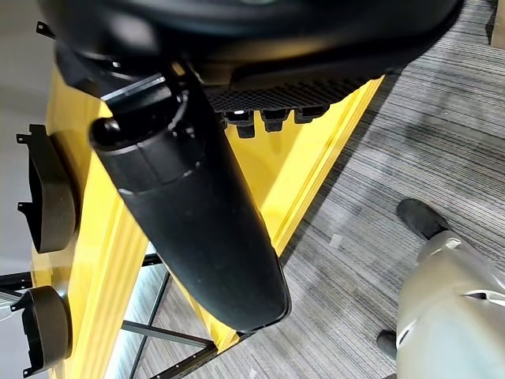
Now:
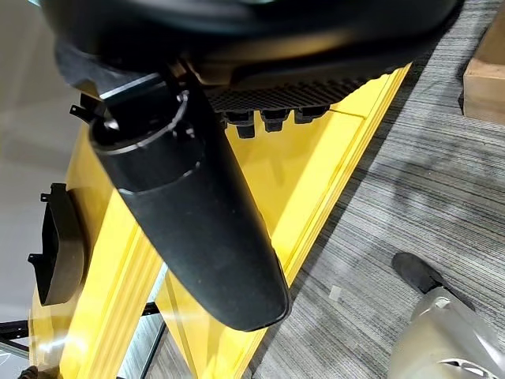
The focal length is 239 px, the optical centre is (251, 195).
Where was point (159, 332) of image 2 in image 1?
[164, 280]
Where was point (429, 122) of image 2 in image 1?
[451, 54]
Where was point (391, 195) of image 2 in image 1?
[402, 139]
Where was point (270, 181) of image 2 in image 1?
hidden
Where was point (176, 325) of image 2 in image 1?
hidden
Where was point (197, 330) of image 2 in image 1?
hidden
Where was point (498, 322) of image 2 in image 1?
[499, 265]
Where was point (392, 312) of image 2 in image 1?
[392, 257]
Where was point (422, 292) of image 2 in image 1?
[426, 237]
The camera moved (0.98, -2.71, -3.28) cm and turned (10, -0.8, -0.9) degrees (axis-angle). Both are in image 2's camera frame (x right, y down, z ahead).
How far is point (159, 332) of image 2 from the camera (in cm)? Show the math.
Same point in image 1: (164, 280)
Lens distortion: small
With the camera's turn undone = (164, 280) rotated by (-10, 0.8, 0.9) degrees = (159, 329)
Disparity in y = 329 - 332 = -3 px, too small to triangulate
Depth ≈ 116.4 cm
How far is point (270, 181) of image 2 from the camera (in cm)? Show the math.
Same point in image 1: hidden, so can't triangulate
Depth ≈ 66.7 cm
